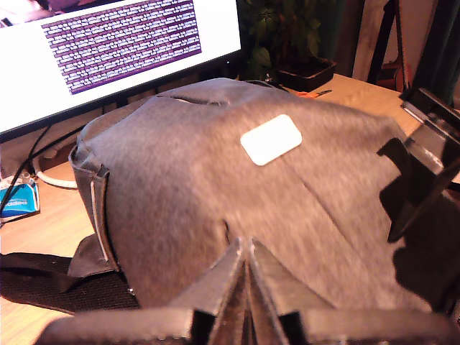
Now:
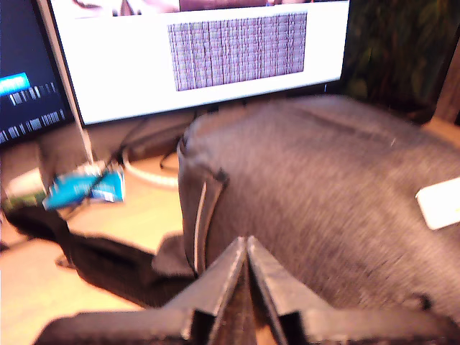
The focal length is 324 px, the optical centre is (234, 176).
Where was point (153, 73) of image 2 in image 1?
[39, 81]
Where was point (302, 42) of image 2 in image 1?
[193, 24]
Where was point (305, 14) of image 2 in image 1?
out of view
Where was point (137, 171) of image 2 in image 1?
[51, 179]
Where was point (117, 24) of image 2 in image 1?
out of view
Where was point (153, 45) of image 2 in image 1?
[31, 53]
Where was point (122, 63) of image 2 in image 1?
[2, 77]
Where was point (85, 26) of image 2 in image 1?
out of view
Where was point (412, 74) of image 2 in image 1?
[309, 38]
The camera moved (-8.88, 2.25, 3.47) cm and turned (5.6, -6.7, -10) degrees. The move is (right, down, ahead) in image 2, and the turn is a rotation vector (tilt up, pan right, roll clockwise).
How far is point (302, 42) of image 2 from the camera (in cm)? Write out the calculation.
Match in image 1: (193, 24)
Lens distortion: small
Without the rotation = (193, 24) rotated by (-5.6, 6.7, 10) degrees = (255, 60)
Parallax in x = 255 − 302 = -47 px
Pixels from centre = 255 − 234 = 21 px
Depth = (focal length × move right − pixels from centre × move ahead) ÷ parallax = (324 × (-8.88) − 21 × 3.47) ÷ (-47) = (-2877.12 − 72.87) ÷ (-47) = -2949.99 ÷ (-47) = 62.8 cm
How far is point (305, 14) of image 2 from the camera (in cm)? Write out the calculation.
Match in image 1: out of view, so can't triangulate
Depth by eye ≈ 61.4 cm
